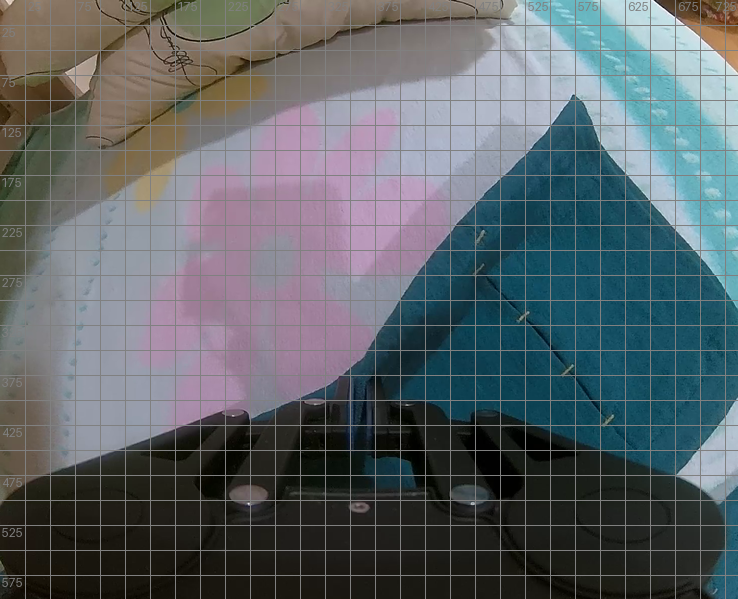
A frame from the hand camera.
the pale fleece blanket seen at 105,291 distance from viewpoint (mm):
273
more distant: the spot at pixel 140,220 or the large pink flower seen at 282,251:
spot at pixel 140,220
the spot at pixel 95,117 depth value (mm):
342
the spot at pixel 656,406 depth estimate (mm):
140
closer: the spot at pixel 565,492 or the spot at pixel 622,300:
spot at pixel 565,492
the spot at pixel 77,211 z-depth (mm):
354
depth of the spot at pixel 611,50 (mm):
248
